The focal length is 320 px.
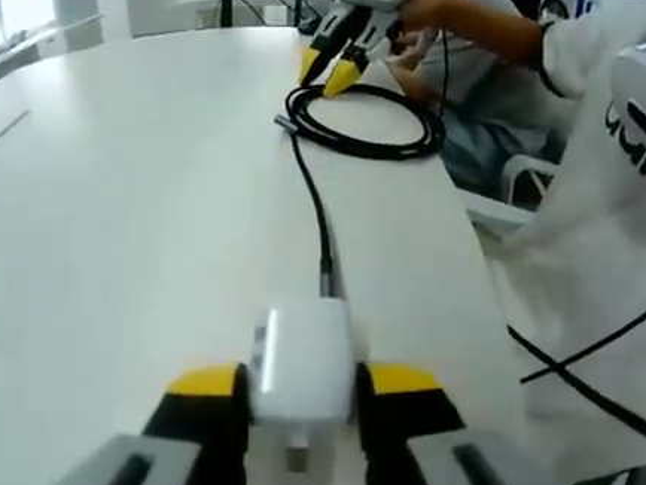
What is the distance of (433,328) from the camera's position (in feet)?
0.49

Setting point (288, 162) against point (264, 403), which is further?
point (288, 162)

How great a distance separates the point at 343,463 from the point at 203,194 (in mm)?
180

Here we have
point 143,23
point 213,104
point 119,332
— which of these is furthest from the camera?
point 143,23

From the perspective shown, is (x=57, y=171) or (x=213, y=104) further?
(x=213, y=104)

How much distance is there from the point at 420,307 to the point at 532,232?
278 mm

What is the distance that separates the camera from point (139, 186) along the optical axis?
0.659ft

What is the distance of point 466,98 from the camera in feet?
2.15

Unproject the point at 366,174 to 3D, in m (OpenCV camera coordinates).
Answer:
(0.033, -0.050, 0.229)

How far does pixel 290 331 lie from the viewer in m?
0.10

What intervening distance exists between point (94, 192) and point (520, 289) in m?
0.45

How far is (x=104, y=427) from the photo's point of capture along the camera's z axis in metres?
0.10

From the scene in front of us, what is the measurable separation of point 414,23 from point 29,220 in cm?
44.5

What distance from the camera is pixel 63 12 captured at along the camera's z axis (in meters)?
2.27

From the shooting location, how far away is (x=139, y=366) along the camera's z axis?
0.395ft

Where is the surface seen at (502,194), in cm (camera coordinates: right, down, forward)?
(45.2, -11.1, 68.8)

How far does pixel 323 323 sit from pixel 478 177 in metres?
0.78

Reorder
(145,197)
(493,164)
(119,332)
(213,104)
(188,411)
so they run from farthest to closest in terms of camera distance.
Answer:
(493,164), (213,104), (145,197), (119,332), (188,411)

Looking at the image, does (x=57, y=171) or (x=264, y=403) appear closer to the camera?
(x=264, y=403)

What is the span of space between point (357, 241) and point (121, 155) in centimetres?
21.3

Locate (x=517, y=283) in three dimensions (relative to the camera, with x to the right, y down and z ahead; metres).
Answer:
(0.245, 0.055, 0.338)

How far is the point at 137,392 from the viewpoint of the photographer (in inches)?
4.41

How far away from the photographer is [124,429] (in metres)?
0.10
